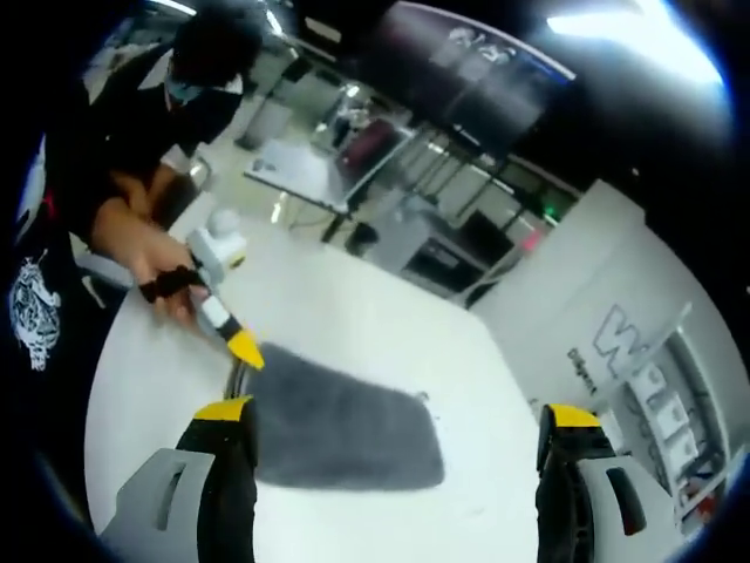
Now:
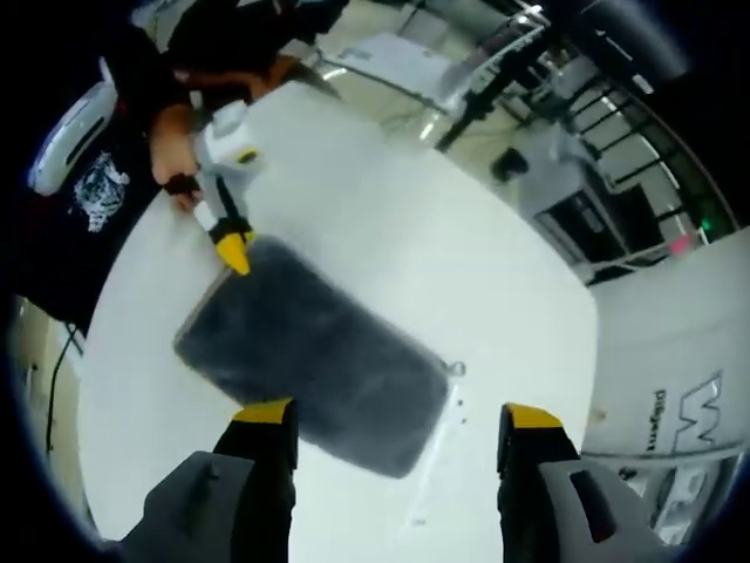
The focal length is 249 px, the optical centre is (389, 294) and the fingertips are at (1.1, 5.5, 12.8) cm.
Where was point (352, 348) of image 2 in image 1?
[359, 407]
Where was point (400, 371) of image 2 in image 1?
[396, 412]
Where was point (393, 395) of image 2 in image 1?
[400, 430]
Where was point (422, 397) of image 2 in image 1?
[417, 423]
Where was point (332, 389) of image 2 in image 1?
[362, 442]
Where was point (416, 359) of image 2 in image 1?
[401, 400]
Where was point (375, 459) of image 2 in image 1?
[416, 480]
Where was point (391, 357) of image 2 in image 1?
[386, 404]
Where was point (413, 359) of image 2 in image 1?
[398, 401]
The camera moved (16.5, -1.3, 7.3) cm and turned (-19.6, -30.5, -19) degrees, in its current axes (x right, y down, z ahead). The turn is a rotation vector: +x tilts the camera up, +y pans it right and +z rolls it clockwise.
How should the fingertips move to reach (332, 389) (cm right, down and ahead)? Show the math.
In image 1: (362, 442)
Lens distortion: large, but it mostly cancels out here
Corrected for the turn = (362, 442) rotated by (19.6, 30.5, 19) degrees = (463, 353)
Parallax in x = 463 - 332 = 131 px
Pixels from centre = 463 - 389 = 74 px
Depth = (focal length × move right - pixels from centre × move ahead) / parallax = (249 × 16.5 - 74 × 7.3) / 131 = (4108.5 - 540.2) / 131 = 3568.3 / 131 = 27.2 cm
Right of the camera ≈ -6.7 cm
Down from the camera ≈ 11.3 cm
From the fingertips = (right, down, depth) - fingertips = (-6.7, 11.3, 27.2) - (1.1, 5.5, 12.8) = (-7.8, 5.8, 14.4) cm
Would closing now pinch that exact spot? no
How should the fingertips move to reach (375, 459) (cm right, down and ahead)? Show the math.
In image 1: (416, 480)
Lens distortion: too large to triangulate
Estimated depth ≈ 28.3 cm
Right of the camera ≈ -1.8 cm
Down from the camera ≈ 22.3 cm
From the fingertips = (right, down, depth) - fingertips = (-1.8, 22.3, 28.3) - (1.1, 5.5, 12.8) = (-2.9, 16.8, 15.5) cm
Would closing now pinch that exact spot? no
